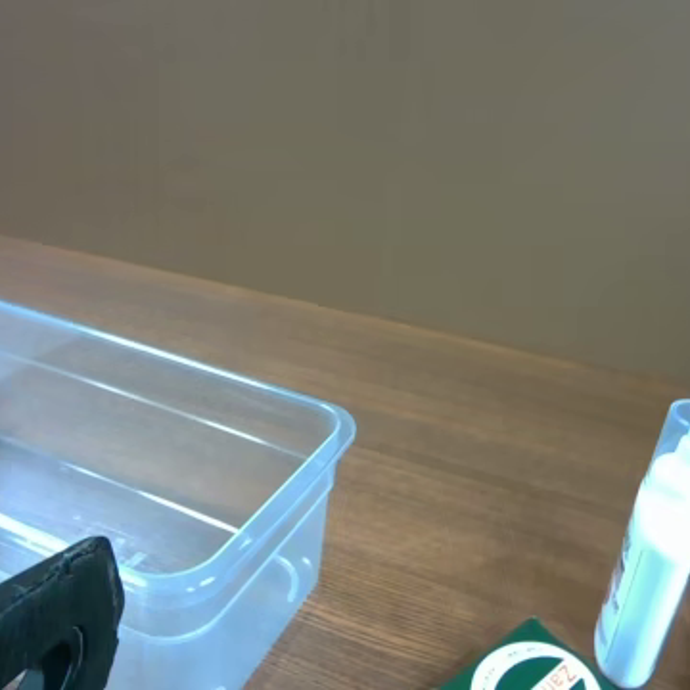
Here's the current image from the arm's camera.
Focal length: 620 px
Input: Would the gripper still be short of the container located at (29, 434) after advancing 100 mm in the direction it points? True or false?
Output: True.
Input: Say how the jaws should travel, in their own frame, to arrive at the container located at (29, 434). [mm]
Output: 263 mm left; 147 mm down; 263 mm forward.
